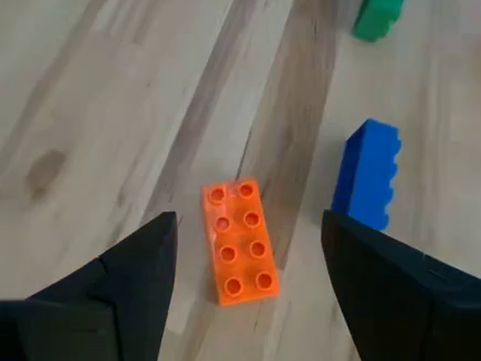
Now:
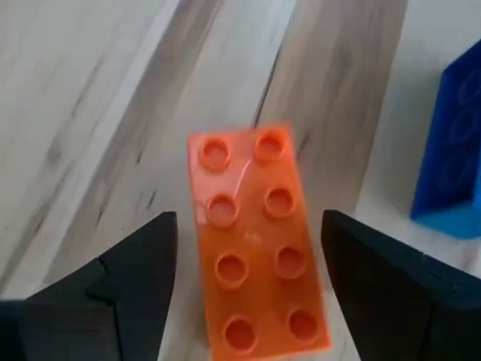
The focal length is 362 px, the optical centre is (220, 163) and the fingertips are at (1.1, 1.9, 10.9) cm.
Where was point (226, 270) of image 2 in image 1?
[225, 255]
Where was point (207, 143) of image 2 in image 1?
[212, 190]
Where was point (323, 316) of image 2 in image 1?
[275, 277]
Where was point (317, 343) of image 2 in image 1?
[272, 290]
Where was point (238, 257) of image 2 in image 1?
[231, 248]
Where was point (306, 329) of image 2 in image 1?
[266, 283]
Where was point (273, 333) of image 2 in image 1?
[250, 285]
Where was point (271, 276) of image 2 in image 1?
[248, 257]
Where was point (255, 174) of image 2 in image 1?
[239, 206]
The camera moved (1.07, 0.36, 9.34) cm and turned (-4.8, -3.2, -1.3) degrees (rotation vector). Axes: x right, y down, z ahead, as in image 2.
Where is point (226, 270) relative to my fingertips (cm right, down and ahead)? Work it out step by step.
In image 1: (225, 255)
Lens distortion: small
With the camera's turn undone = (225, 255) rotated by (4.8, 3.2, 1.3) degrees = (243, 224)
Shift in y = 224 - 270 = -46 px
Pixels from centre = 224 - 163 = 61 px
Depth = (focal length * move down - pixels from centre * move ahead) / shift = (362 * 0.36 - 61 * 9.34) / (-46) = (130.32 - 569.74) / (-46) = -439.42 / (-46) = 9.6 cm
Right of the camera = (x - centre x) * depth / focal length = (226 - 220) * 9.6 / 362 = 0.2 cm
Down from the camera = (y - centre y) * depth / focal length = (270 - 163) * 9.6 / 362 = 2.8 cm
From the fingertips = (right, down, depth) - fingertips = (0.2, 2.8, 9.6) - (1.1, 1.9, 10.9) = (-0.9, 0.9, -1.3) cm
Between the fingers? yes
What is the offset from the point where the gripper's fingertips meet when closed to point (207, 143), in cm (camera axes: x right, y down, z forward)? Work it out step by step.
In image 1: (212, 190)
Lens distortion: small
With the camera's turn undone = (212, 190) rotated by (4.8, 3.2, 1.3) degrees = (232, 160)
Shift in x = 232 - 207 = 25 px
Pixels from centre = 232 - 220 = 12 px
Depth = (focal length * move right - pixels from centre * move ahead) / shift = (362 * 1.07 - 12 * 9.34) / 25 = (387.34 - 112.08) / 25 = 275.26 / 25 = 11.0 cm
Right of the camera = (x - centre x) * depth / focal length = (207 - 220) * 11.0 / 362 = -0.4 cm
Down from the camera = (y - centre y) * depth / focal length = (143 - 163) * 11.0 / 362 = -0.6 cm
From the fingertips = (right, down, depth) - fingertips = (-0.4, -0.6, 11.0) - (1.1, 1.9, 10.9) = (-1.5, -2.5, 0.1) cm
Between the fingers? no
